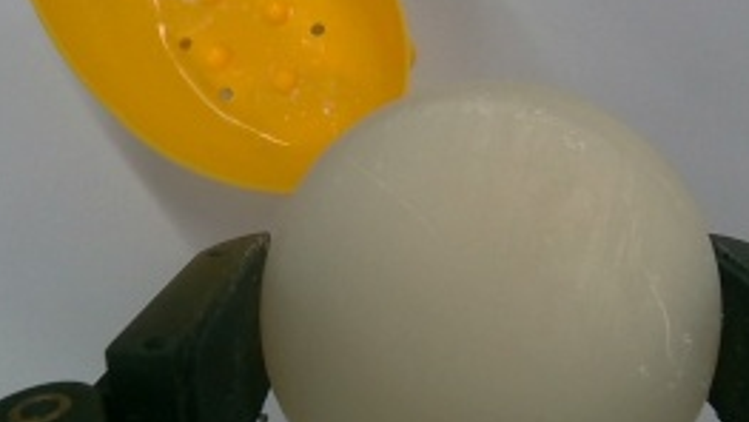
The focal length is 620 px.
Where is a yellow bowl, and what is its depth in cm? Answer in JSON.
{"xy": [217, 4], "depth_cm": 17.7}
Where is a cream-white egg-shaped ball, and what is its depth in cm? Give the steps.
Location: (494, 297)
Opposite edges: (263, 312), (719, 312)
Span in the image = 719 − 263 = 456 px
Real span ≈ 6.3 cm
Distance = focal length × real span / span in the image = 620 × 6.3 / 456 = 8.6 cm
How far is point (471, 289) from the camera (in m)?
0.08
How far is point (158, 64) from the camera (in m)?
0.17
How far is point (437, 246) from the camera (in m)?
0.08
